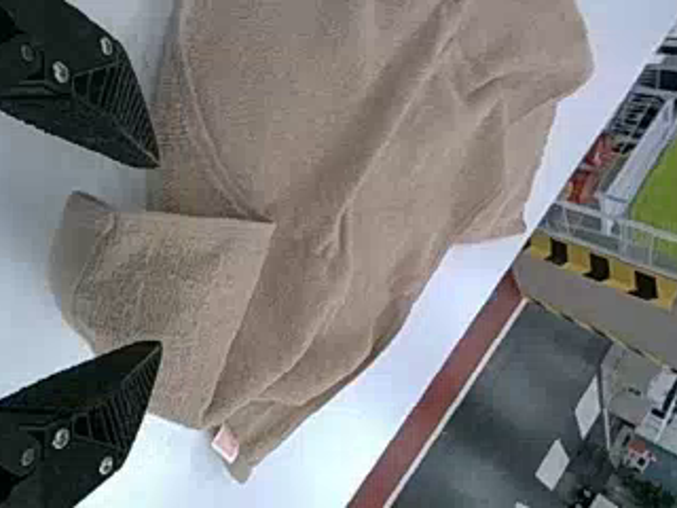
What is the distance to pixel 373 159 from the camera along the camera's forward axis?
0.317 metres

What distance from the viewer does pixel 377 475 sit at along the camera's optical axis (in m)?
2.601

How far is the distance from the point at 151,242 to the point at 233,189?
0.250 ft

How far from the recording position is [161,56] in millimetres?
222

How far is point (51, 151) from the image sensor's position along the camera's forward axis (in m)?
0.196

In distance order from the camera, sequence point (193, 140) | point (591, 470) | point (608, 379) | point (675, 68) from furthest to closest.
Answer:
point (591, 470), point (608, 379), point (675, 68), point (193, 140)

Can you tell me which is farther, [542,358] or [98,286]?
[542,358]

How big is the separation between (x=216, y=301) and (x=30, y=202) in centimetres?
9.3

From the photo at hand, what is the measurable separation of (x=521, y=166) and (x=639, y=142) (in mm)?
1785

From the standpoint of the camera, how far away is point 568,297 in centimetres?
248.6

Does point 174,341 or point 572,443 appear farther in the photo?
point 572,443

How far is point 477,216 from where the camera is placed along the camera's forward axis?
1.442ft

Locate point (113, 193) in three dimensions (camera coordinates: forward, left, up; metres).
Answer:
(0.222, 0.110, 0.029)

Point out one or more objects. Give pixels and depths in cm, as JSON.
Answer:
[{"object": "towel", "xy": [180, 286], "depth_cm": 20.9}]

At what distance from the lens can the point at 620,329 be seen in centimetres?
239.0

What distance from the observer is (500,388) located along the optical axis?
347.9 centimetres

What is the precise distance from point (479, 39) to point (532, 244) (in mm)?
2122

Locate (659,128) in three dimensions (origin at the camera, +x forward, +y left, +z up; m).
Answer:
(1.904, -1.325, 0.521)
